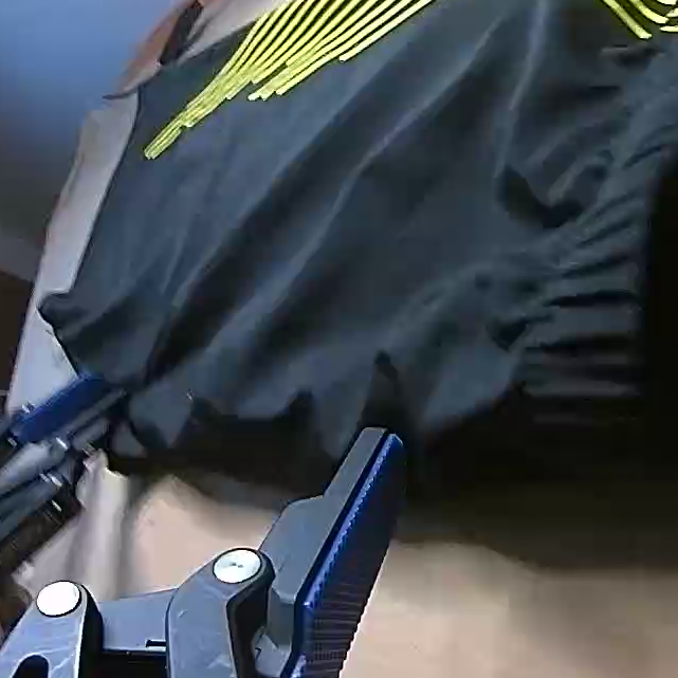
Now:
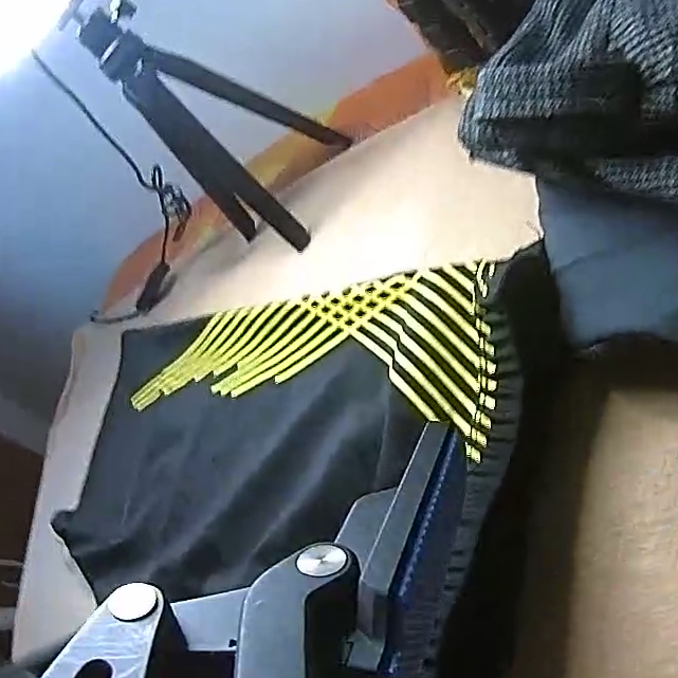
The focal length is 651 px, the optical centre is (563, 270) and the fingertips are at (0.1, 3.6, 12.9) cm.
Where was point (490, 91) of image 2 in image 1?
out of view
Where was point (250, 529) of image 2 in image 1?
[291, 230]
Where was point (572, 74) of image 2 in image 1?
out of view
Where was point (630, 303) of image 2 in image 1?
out of view
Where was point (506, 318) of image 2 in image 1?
out of view
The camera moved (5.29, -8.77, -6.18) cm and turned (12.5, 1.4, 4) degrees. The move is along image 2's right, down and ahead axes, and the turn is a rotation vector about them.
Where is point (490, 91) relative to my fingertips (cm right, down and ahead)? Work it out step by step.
Same point in image 1: out of view, so can't triangulate
Depth ≈ 19.5 cm
Right of the camera ≈ -2.3 cm
Down from the camera ≈ -5.5 cm
Offset = (right, down, depth) - fingertips = (-2.3, -5.5, 19.5) - (0.1, 3.6, 12.9) = (-2.4, -9.1, 6.6) cm
Would closing now pinch that exact spot? no
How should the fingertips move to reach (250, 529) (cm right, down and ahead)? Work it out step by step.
Same point in image 1: (291, 230)
Lens distortion: too large to triangulate
Depth ≈ 27.8 cm
Right of the camera ≈ -15.6 cm
Down from the camera ≈ 12.9 cm
Offset = (right, down, depth) - fingertips = (-15.6, 12.9, 27.8) - (0.1, 3.6, 12.9) = (-15.7, 9.3, 14.9) cm
Would closing now pinch that exact spot? no
